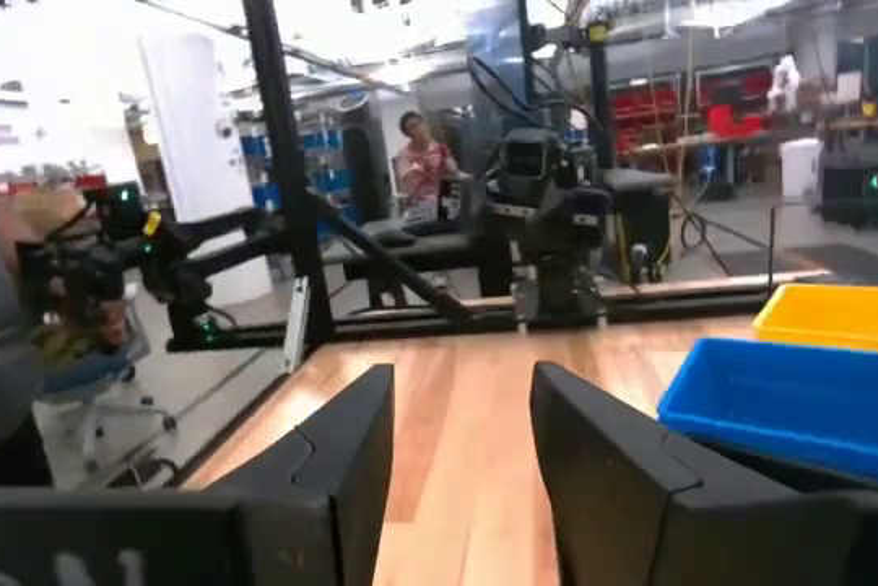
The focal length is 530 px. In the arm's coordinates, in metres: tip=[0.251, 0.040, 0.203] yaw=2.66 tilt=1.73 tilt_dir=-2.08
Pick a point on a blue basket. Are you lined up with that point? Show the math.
Blue basket: at (818, 406)
Spot straight below the gripper: below the image
Offset right in the image ≈ 0.219 m
Offset up in the image ≈ 0.190 m
Image right, in the arm's axes = (cos(yaw), sin(yaw)) = (cos(2.66), sin(2.66)) = (-0.886, 0.463)
Image up, in the arm's axes = (-sin(yaw), cos(yaw)) = (-0.463, -0.886)
Move = offset right × image right + offset up × image up = 0.219 × (-0.886, 0.463) + 0.190 × (-0.463, -0.886) = (-0.282, -0.067) m
New position = tip + move = (0.251, 0.040) + (-0.282, -0.067) = (-0.031, -0.027) m
Length of the move = √((-0.282)² + (-0.067)²) = 0.290 m
Lined up (within 0.02 m)? 0.290 ≥ 0.02, so no
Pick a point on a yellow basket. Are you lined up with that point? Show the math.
Yellow basket: at (843, 316)
Spot straight below the gripper: below the image
Offset right in the image ≈ 0.308 m
Offset up in the image ≈ 0.283 m
Image right, in the arm's axes = (cos(yaw), sin(yaw)) = (cos(2.66), sin(2.66)) = (-0.886, 0.463)
Image up, in the arm's axes = (-sin(yaw), cos(yaw)) = (-0.463, -0.886)
Move = offset right × image right + offset up × image up = 0.308 × (-0.886, 0.463) + 0.283 × (-0.463, -0.886) = (-0.404, -0.108) m
New position = tip + move = (0.251, 0.040) + (-0.404, -0.108) = (-0.153, -0.068) m
Length of the move = √((-0.404)² + (-0.108)²) = 0.418 m
Lined up (within 0.02 m)? 0.418 ≥ 0.02, so no
